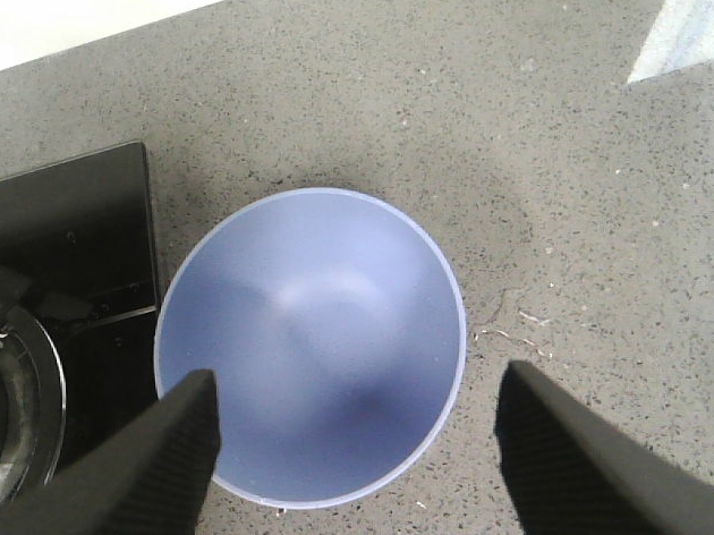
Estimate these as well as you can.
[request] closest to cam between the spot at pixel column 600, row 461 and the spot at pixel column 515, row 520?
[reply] spot at pixel column 600, row 461
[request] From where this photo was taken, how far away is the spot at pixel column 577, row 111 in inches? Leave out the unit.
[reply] 14.1
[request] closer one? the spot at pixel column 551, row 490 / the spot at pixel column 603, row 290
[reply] spot at pixel column 551, row 490
